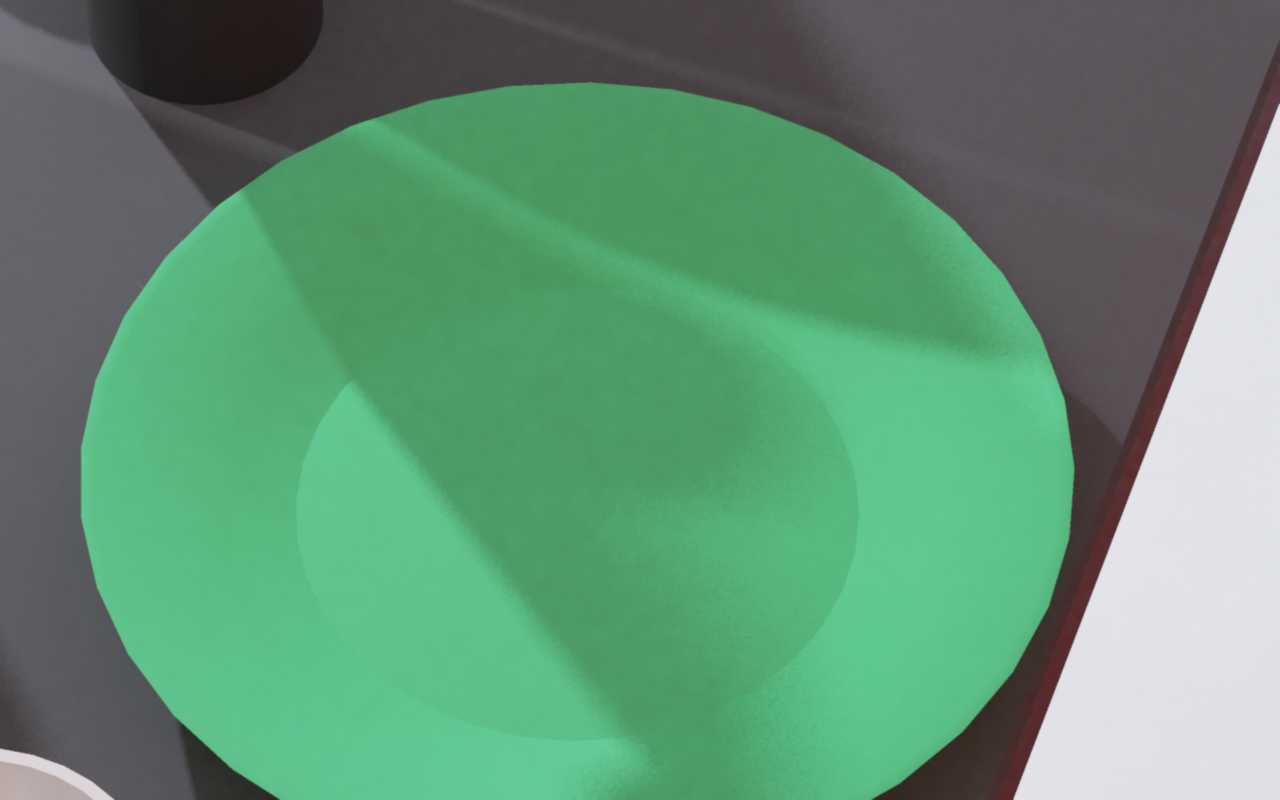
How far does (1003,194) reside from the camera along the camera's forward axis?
1.35 m

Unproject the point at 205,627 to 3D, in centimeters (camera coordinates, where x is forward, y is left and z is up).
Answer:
(124.6, 10.0, -5.2)

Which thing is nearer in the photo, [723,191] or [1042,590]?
[1042,590]

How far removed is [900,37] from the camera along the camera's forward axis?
1377 millimetres

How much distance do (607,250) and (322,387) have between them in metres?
0.08

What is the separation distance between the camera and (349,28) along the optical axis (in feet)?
4.52

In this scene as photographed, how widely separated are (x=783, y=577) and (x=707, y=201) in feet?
0.35

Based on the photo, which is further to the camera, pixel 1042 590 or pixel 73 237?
pixel 73 237

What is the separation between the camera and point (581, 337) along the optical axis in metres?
1.31

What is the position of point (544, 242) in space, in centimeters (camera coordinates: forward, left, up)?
(132.5, 2.3, 3.8)

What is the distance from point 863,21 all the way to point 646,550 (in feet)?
0.58

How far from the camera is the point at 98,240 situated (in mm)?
1335

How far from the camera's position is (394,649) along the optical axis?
125.6 cm

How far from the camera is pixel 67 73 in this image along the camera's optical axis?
1368 mm

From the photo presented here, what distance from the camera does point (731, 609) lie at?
4.146 feet

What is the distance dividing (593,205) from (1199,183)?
0.15m
